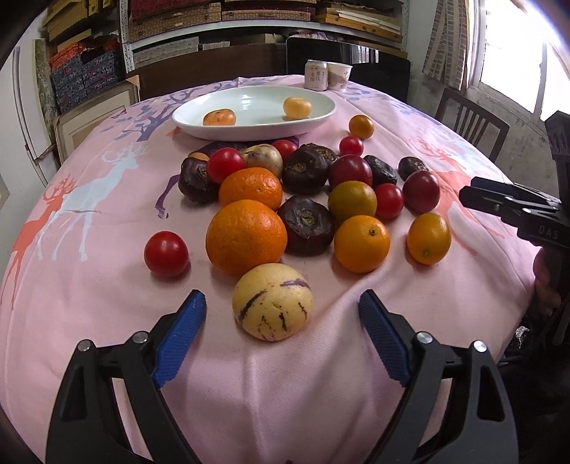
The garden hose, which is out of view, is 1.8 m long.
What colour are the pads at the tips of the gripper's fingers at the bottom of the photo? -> Blue
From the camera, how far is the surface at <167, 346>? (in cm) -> about 7cm
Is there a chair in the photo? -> Yes, there is.
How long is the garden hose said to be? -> 1.8 m
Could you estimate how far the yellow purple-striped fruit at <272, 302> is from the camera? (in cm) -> about 9cm
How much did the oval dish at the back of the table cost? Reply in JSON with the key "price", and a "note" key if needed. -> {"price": null, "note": "The photo doesn't show what the dish cost, so I can't tell."}
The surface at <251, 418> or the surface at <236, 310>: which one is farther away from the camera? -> the surface at <236, 310>
